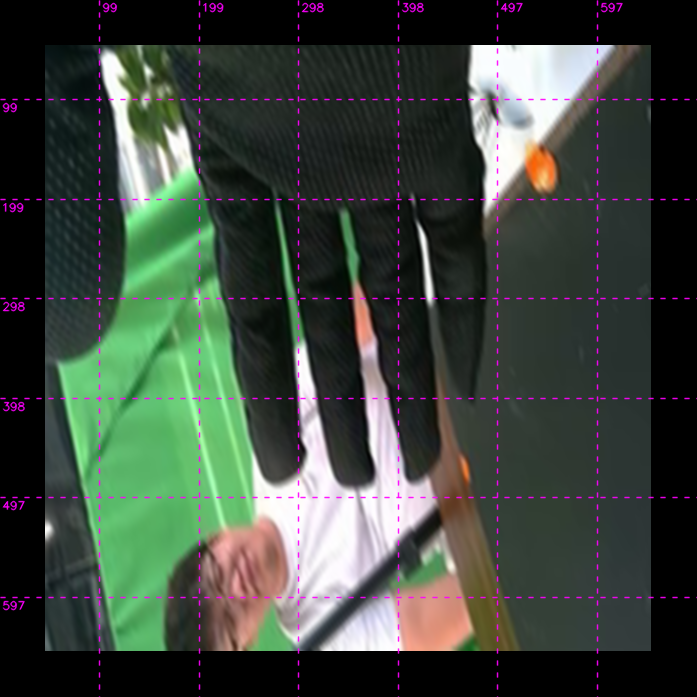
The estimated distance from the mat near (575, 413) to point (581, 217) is eight centimetres.
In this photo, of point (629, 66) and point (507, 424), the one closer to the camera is point (629, 66).
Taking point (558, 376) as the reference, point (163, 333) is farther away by one hundred seven centimetres.
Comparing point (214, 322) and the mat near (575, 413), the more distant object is point (214, 322).
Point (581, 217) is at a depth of eighteen centimetres.
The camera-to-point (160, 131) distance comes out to two hundred twenty-eight centimetres.
